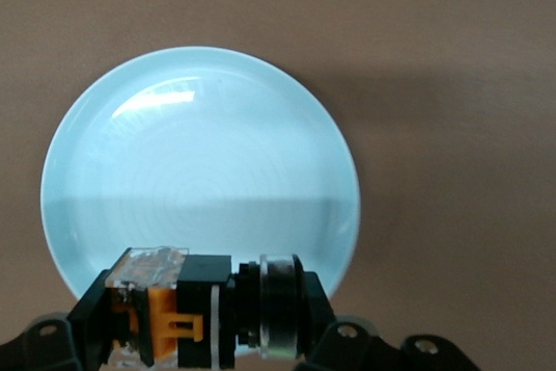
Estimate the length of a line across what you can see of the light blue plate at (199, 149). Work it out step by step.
True size ~ 18.0 cm
Edges: (42, 172), (353, 170)
Size in pixels = sqrt((353 - 42)**2 + (172 - 170)**2) = 311 px
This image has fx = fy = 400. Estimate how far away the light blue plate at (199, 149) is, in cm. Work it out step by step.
Depth = focal length * true size / size in pixels = 400 * 18.0 / 311 = 23.2 cm
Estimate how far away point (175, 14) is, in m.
0.23
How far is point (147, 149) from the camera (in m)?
0.24
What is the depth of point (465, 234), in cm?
24.5
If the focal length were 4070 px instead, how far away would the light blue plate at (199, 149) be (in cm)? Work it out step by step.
Depth = focal length * true size / size in pixels = 4070 * 18.0 / 311 = 235.6 cm
